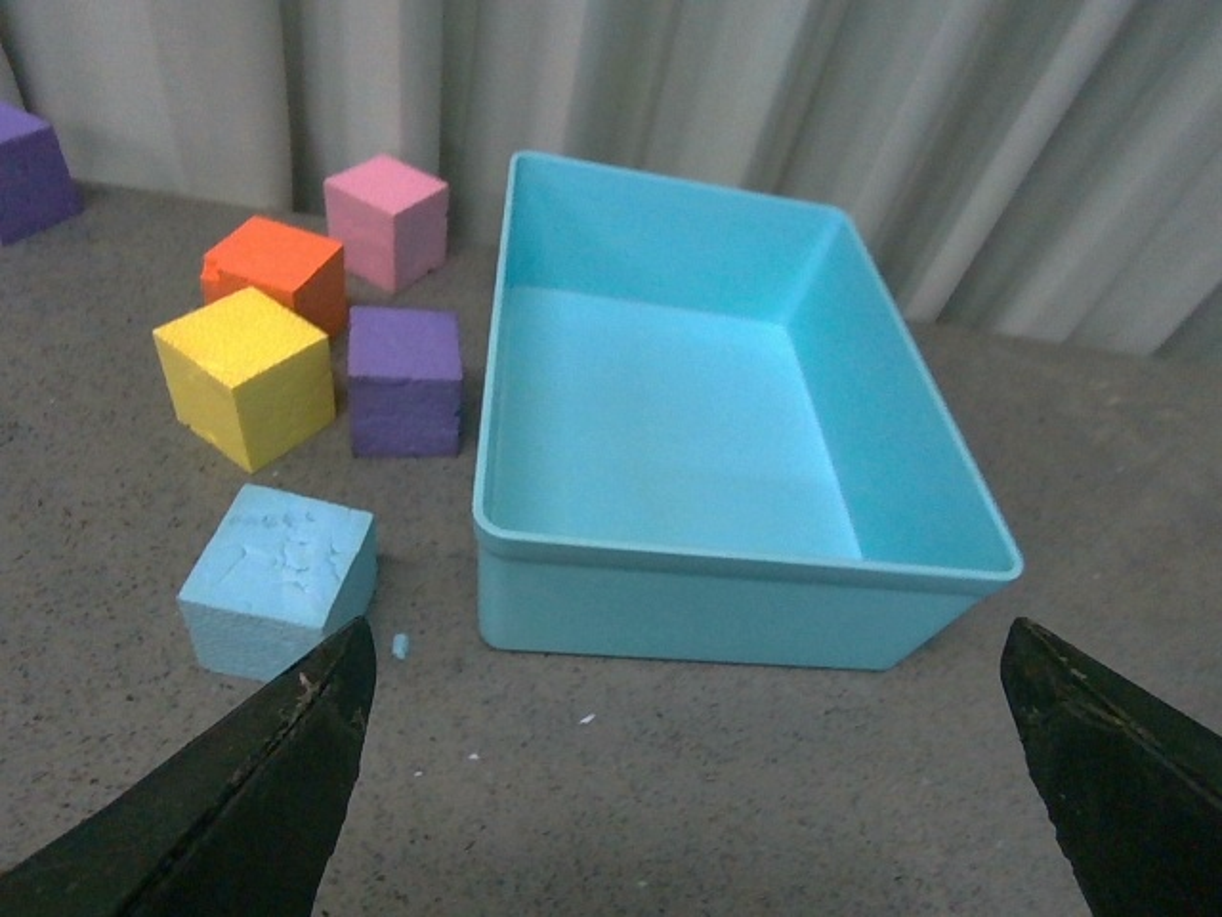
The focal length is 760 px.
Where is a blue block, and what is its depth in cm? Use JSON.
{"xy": [287, 572], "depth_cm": 30.5}
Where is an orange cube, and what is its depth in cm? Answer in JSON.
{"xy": [291, 262], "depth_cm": 43.6}
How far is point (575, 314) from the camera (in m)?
0.564
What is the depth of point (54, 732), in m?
0.299
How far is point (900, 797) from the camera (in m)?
0.353
